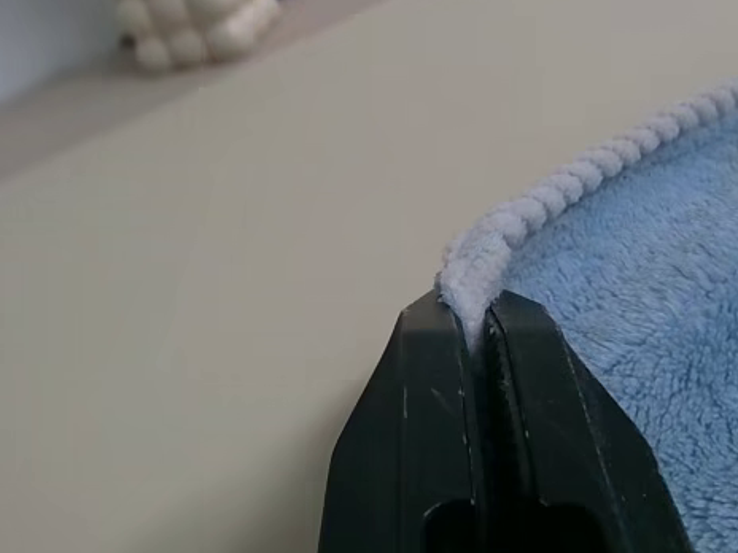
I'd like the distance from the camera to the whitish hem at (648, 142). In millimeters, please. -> 117
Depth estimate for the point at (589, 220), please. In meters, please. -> 0.111
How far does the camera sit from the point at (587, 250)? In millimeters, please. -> 107
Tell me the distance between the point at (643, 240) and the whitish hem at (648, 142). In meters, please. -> 0.023
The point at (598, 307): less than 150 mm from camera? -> yes
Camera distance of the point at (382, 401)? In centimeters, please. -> 6.8
